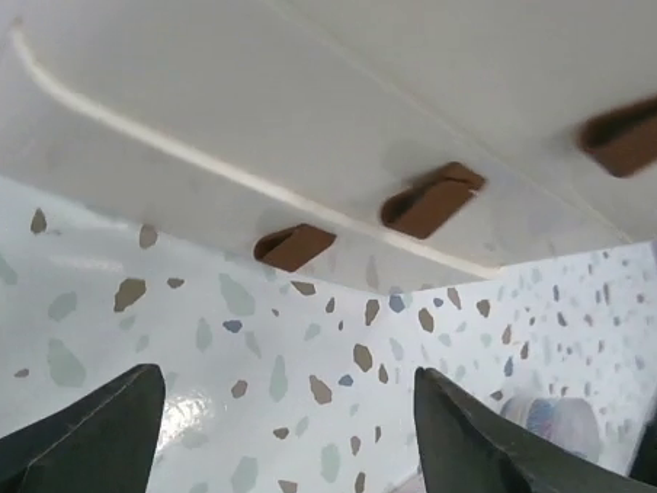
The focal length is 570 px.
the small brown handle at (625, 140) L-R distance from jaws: 3.7 inches right
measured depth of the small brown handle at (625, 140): 6.1 inches
